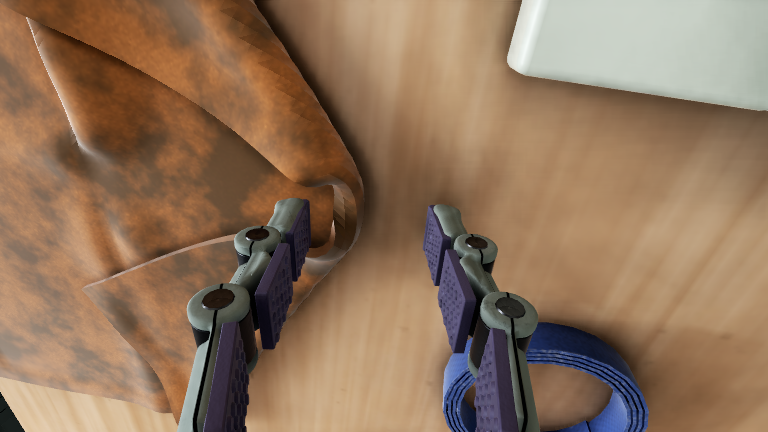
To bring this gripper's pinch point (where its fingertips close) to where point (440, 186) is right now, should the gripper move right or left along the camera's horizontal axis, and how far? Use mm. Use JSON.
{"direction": "right", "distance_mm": 33}

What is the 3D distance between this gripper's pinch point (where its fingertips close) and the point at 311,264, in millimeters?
57

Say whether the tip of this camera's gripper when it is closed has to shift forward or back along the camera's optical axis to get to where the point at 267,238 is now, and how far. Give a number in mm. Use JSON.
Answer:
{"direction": "back", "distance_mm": 22}

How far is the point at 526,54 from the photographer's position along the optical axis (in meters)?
0.111

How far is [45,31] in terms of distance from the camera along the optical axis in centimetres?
15.0

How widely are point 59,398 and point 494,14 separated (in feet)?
1.533

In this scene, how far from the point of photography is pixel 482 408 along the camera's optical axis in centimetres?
8.2

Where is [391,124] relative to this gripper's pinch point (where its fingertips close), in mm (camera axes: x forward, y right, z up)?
(19, 10, 53)

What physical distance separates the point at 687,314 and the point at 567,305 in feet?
0.182

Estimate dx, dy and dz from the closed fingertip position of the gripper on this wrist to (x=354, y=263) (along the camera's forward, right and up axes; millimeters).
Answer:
(58, -10, -15)

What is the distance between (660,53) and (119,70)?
8.32 inches

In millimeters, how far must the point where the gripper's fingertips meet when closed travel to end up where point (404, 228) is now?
46

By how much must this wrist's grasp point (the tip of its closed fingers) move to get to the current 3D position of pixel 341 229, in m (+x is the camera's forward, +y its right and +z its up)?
(0.018, -0.013, 0.006)

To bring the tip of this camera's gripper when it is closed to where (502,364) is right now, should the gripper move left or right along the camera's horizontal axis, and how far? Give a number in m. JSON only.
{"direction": "right", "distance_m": 0.033}

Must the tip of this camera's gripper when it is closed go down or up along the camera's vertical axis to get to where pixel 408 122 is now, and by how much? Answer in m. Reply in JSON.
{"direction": "up", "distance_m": 0.053}

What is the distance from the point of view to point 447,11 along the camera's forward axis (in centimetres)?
13.5

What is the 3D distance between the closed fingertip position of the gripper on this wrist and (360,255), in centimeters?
5.6

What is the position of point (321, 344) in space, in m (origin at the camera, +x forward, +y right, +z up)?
(0.233, -0.041, -0.085)

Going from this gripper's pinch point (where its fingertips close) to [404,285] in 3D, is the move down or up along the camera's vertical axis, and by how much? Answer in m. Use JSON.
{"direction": "down", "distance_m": 0.027}

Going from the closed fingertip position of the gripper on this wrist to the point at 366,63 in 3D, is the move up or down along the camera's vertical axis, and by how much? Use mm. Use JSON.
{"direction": "up", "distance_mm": 76}
